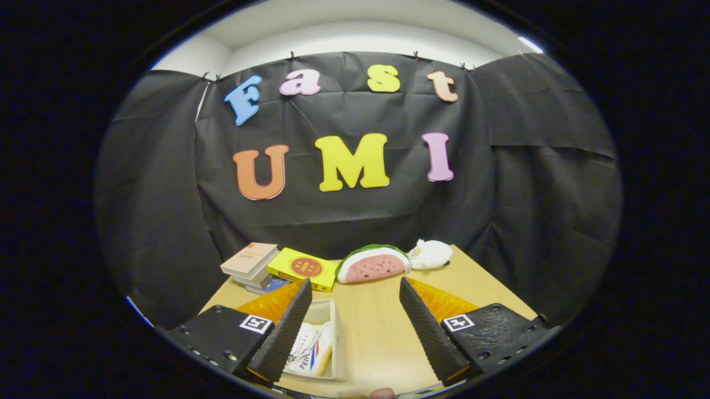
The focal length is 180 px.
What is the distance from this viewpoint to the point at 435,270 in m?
0.649

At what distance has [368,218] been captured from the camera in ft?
2.979

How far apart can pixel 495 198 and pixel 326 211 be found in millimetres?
1068

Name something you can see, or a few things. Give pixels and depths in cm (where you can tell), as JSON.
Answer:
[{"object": "white plush", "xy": [430, 253], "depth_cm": 65.5}, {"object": "yellow box", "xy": [302, 268], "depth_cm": 61.4}, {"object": "watermelon-slice plush", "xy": [373, 264], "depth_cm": 62.5}, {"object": "storage box", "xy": [337, 344]}, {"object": "white shoe", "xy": [312, 346]}]

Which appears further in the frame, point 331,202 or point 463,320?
point 331,202

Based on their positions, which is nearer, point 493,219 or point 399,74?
point 399,74

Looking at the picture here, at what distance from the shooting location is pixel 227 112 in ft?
2.432

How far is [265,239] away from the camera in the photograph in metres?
0.876

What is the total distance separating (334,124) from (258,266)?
82.5 cm

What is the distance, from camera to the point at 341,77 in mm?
766

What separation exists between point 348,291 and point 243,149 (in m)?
0.970

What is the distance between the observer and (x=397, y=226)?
3.050 ft

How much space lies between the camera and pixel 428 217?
0.946 metres

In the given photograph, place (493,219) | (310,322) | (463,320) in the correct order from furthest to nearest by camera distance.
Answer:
(493,219) → (310,322) → (463,320)

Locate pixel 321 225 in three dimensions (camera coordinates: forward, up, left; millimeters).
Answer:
(897, -133, 196)

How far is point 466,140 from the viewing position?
895 millimetres

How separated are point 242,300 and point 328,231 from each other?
587mm

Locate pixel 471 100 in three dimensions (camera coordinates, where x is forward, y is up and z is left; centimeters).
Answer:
(83.7, 80.9, -76.5)
